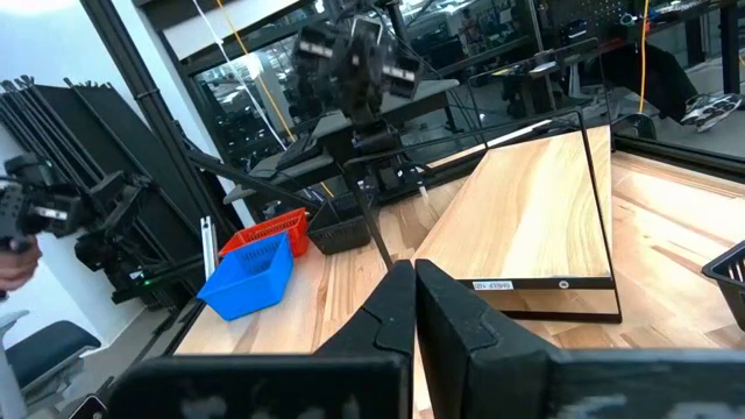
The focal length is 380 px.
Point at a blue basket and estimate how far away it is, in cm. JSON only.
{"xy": [245, 286], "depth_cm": 52.4}
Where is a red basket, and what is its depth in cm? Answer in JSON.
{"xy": [291, 222], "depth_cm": 72.8}
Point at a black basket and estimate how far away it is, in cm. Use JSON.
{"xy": [723, 269], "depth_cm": 23.6}
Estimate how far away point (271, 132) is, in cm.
358.1
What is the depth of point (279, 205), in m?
0.787
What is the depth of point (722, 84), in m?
2.794
